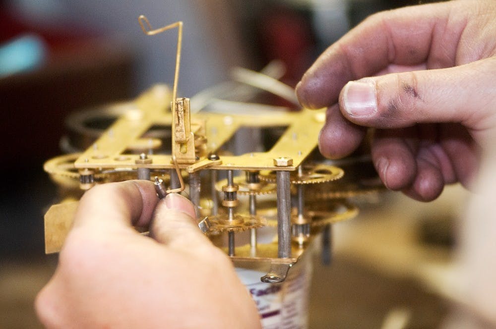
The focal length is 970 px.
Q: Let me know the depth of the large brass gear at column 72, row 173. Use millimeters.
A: Depth: 451 millimeters.
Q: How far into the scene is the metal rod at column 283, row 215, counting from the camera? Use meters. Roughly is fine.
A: I'd say 0.41 meters.
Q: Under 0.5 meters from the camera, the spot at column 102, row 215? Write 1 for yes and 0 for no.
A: 1
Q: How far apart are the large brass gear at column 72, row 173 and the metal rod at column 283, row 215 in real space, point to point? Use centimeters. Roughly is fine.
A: Straight line: 11 centimeters.
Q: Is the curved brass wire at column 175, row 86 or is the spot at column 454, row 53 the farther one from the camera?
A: I'd go with the spot at column 454, row 53.
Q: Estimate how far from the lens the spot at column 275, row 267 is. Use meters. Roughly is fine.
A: I'd estimate 0.42 meters.
